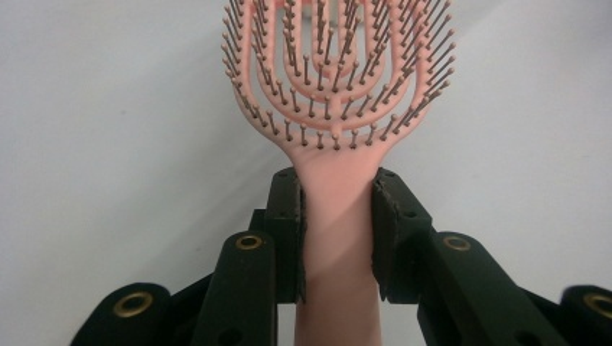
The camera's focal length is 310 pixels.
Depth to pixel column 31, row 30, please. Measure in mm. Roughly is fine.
221 mm
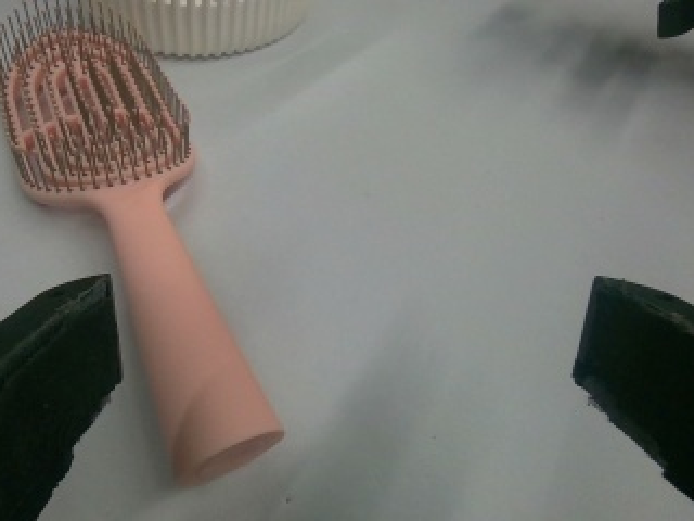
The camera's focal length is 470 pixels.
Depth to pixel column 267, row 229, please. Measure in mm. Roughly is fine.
193 mm
